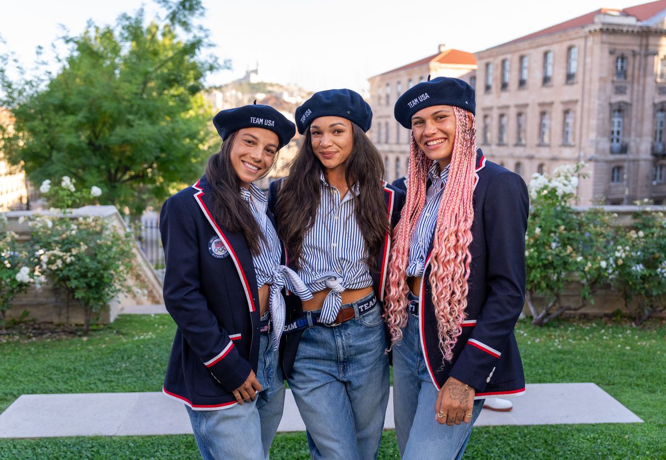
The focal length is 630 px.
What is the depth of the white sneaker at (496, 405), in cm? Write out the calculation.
Edges: (484, 402), (512, 407)
Physical size across the line of sight ≈ 20.3 cm
Apparent size = √((512 − 484)² + (407 − 402)²) = 28 px
Distance = focal length × physical size ÷ apparent size = 630 × 20.3 ÷ 28 = 456.8 cm
